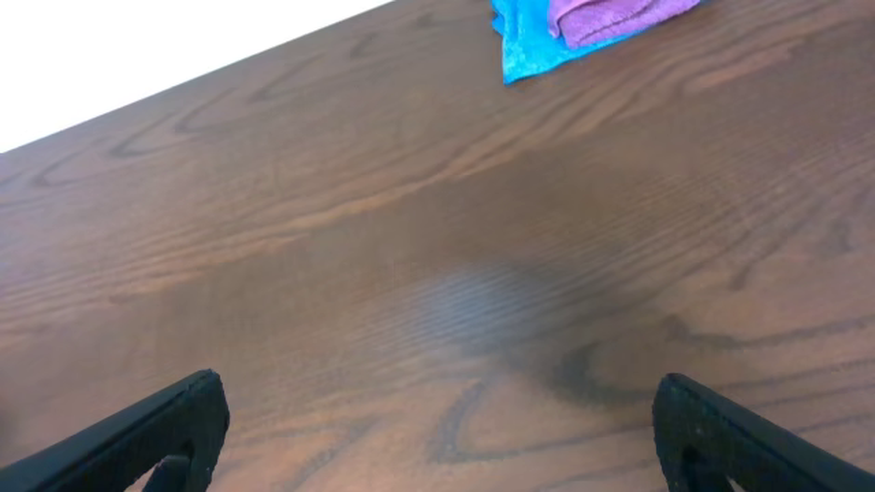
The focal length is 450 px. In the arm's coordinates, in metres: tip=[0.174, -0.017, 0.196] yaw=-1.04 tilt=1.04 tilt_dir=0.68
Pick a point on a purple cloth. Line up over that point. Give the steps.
Purple cloth: pixel (591, 28)
Where the gripper would land: below the image
Error right in the image: about 0.113 m
Error up in the image: about 0.394 m
Image right, in the arm's axes = (cos(yaw), sin(yaw)) = (cos(-1.04), sin(-1.04)) = (0.506, -0.862)
Image up, in the arm's axes = (-sin(yaw), cos(yaw)) = (0.862, 0.506)
Move = error right * image right + error up * image up = 0.113 * (0.506, -0.862) + 0.394 * (0.862, 0.506) = (0.397, 0.102) m
New position = tip + move = (0.174, -0.017) + (0.397, 0.102) = (0.571, 0.085) m
Distance to move = sqrt(0.397^2 + 0.102^2) = 0.410 m
Lined up before moving (within 0.02 m)? 0.410 >= 0.02, so no
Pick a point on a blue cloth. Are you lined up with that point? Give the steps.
Blue cloth: pixel (536, 52)
Where the gripper would land: below the image
Error right in the image: about 0.059 m
Error up in the image: about 0.390 m
Image right, in the arm's axes = (cos(yaw), sin(yaw)) = (cos(-1.04), sin(-1.04)) = (0.506, -0.862)
Image up, in the arm's axes = (-sin(yaw), cos(yaw)) = (0.862, 0.506)
Move = error right * image right + error up * image up = 0.059 * (0.506, -0.862) + 0.390 * (0.862, 0.506) = (0.366, 0.146) m
New position = tip + move = (0.174, -0.017) + (0.366, 0.146) = (0.540, 0.129) m
Distance to move = sqrt(0.366^2 + 0.146^2) = 0.394 m
Lined up (within 0.02 m)? 0.394 >= 0.02, so no
